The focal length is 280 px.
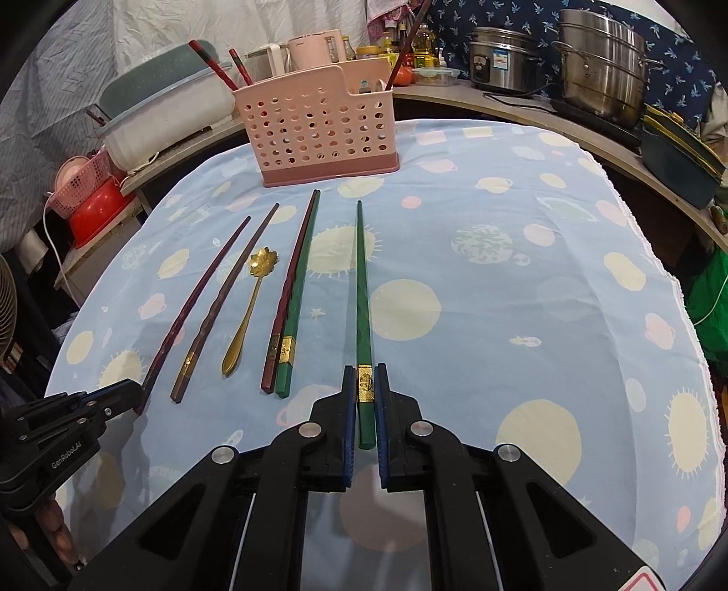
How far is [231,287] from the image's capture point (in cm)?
22.5

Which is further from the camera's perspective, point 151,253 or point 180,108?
point 180,108

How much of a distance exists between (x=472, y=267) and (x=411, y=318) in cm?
6.4

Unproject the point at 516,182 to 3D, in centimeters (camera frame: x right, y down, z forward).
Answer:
(16.8, -13.9, 26.2)

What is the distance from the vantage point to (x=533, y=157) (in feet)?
0.960

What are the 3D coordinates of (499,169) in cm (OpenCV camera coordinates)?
(16.0, -16.4, 28.3)

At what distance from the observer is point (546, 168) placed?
0.901ft

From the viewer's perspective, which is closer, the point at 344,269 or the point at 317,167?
the point at 344,269

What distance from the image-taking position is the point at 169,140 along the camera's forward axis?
0.515 m

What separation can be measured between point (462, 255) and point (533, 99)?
3.240 feet

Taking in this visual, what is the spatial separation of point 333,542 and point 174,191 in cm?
60.9

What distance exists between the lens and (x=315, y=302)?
0.659 feet

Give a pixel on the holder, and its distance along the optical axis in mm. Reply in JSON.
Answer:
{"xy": [319, 132], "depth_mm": 280}

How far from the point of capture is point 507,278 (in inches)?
7.28

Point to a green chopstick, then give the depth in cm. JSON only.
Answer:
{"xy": [362, 282], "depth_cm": 19.9}

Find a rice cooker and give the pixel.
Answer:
(501, 59)

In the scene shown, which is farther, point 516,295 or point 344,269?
point 344,269

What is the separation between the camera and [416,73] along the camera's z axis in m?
0.737

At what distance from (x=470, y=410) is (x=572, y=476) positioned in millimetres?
72

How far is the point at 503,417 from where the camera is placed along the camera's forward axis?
0.417ft
